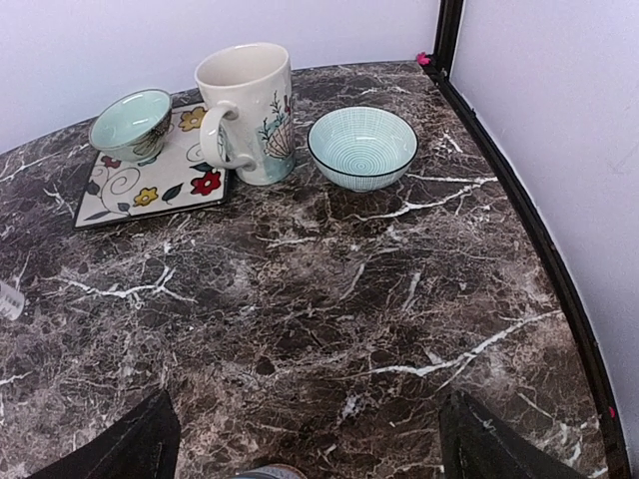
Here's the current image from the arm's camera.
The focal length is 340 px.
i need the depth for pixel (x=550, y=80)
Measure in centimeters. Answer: 31.3
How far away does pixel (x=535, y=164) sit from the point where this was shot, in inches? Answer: 15.2
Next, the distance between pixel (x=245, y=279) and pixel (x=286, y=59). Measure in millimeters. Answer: 215
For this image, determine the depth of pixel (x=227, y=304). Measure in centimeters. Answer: 30.7
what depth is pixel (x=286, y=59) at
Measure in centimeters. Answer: 29.4
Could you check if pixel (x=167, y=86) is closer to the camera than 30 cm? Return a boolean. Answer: False
